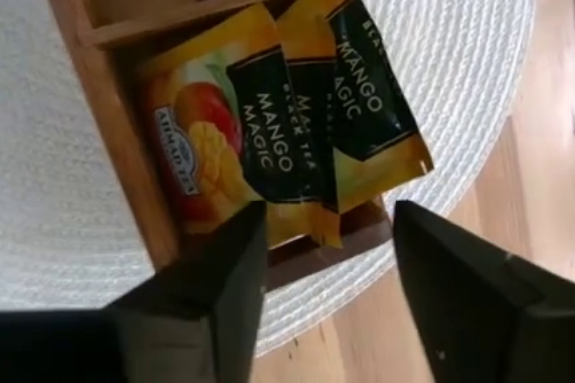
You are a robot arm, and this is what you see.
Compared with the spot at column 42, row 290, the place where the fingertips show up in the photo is higher.
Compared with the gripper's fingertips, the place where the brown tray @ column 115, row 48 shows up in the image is higher.
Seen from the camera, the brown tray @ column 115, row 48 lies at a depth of 5 inches.
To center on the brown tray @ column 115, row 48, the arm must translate left.
